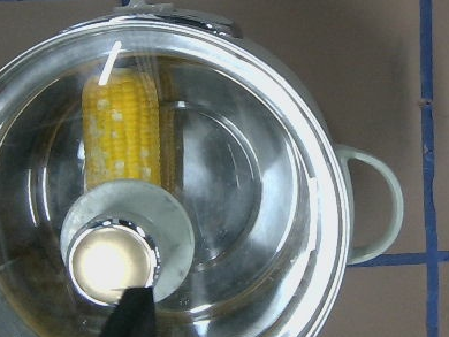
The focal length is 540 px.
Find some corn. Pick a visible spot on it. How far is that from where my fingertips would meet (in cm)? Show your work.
Where the fingertips would meet: at (313, 293), depth ≈ 16.0 cm
Corn: at (122, 106), depth ≈ 34.6 cm
Forward = object depth - fingertip depth = 34.6 - 16.0 = 18.6 cm
Right of the fingertips ≈ -10.9 cm
Down from the fingertips ≈ -5.4 cm
Total distance = √(forward² + right² + down²) = √(18.6² + (-10.9)² + (-5.4)²) = 22.2 cm
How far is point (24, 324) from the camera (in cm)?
33.1
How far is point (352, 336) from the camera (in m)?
0.460
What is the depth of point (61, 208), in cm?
38.9
